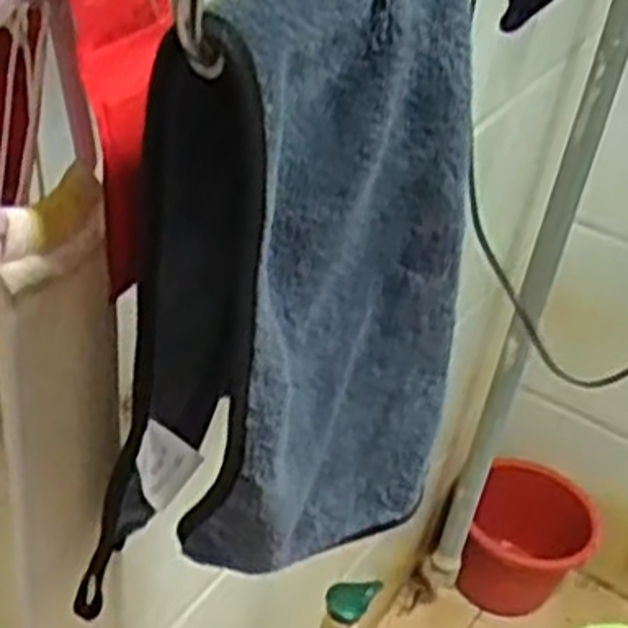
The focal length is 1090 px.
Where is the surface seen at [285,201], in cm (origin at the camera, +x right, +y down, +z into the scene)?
(-1.1, -4.0, 39.4)

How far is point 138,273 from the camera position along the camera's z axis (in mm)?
404

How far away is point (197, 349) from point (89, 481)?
0.120 meters

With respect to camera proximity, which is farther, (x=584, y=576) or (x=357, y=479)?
(x=584, y=576)

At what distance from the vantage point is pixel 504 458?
5.614 ft

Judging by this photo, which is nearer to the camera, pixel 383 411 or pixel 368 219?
pixel 368 219

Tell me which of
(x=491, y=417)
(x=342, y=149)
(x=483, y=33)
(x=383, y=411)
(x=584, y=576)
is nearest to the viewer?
(x=342, y=149)

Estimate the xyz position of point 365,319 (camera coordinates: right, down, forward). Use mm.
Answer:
(22, 3, 470)

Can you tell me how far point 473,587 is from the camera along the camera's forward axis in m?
1.645

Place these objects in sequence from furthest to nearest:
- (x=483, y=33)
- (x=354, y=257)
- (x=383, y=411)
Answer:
1. (x=483, y=33)
2. (x=383, y=411)
3. (x=354, y=257)

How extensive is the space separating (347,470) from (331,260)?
4.91 inches

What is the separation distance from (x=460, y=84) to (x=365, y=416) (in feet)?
0.507

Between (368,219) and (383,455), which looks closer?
(368,219)

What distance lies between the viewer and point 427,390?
508mm

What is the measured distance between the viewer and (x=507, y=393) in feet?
4.490

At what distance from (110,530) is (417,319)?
174 mm

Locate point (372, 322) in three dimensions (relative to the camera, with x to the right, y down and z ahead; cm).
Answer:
(2.5, 0.4, 47.4)

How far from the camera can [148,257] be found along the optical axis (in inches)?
15.73

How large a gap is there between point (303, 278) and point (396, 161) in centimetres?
5.8

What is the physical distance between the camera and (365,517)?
1.738ft

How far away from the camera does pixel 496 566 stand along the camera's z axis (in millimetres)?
1589

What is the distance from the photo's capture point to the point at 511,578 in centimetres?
160.2

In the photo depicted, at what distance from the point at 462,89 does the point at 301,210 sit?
83mm
